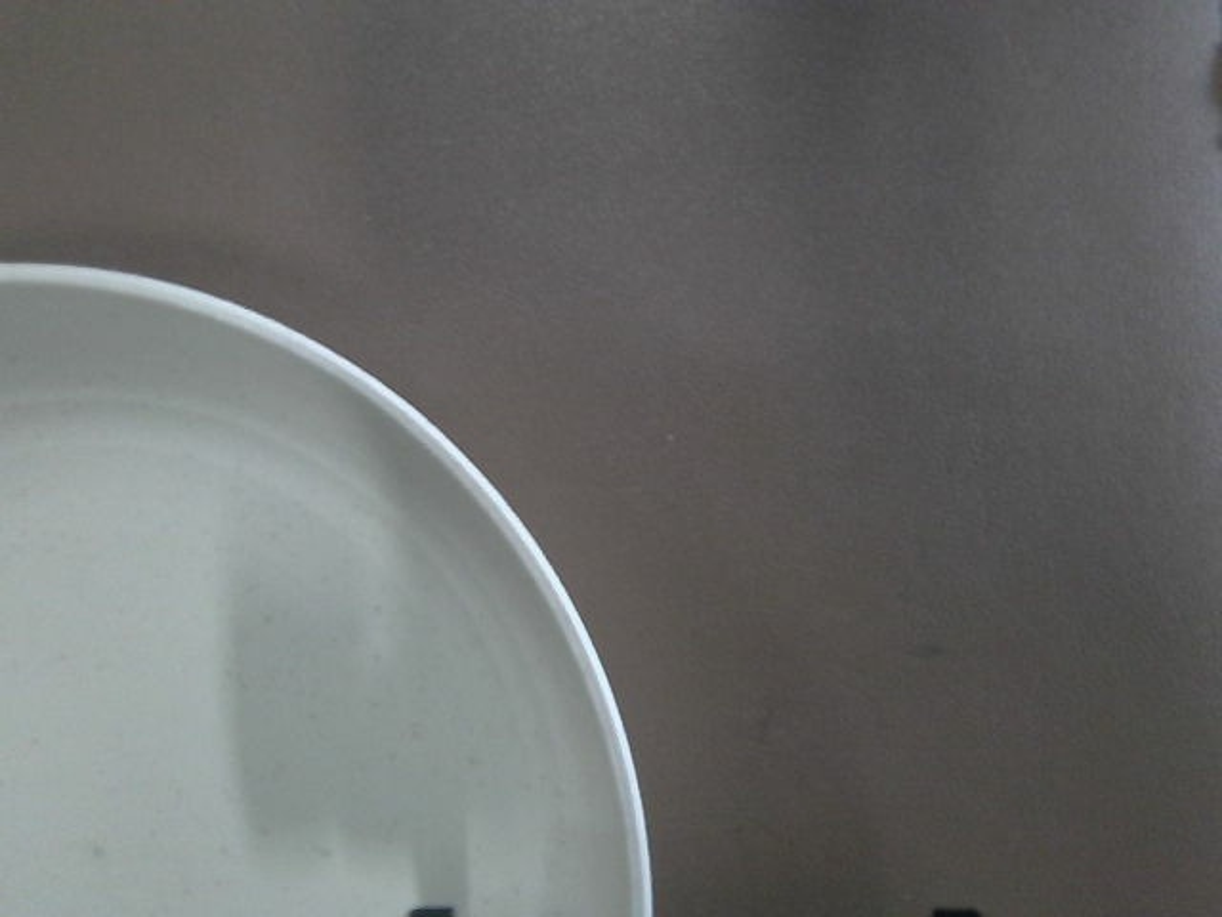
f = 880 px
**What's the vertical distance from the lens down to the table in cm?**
It's 16 centimeters up.

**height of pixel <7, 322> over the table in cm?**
It's 2 centimeters up.

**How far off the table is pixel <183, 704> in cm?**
Its height is 0 centimeters.

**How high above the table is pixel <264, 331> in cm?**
It's 2 centimeters up.

